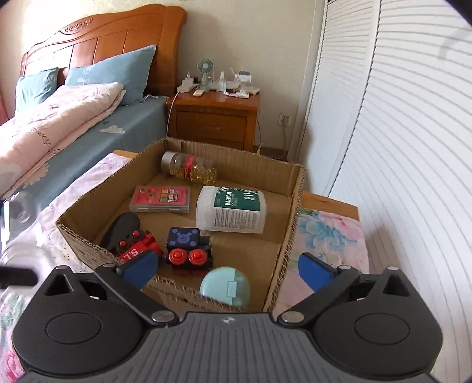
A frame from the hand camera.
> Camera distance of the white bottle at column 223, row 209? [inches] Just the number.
10.0
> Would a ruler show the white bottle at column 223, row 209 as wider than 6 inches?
no
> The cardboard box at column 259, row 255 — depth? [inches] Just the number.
10.2
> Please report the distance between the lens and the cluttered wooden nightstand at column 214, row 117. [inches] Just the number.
42.2
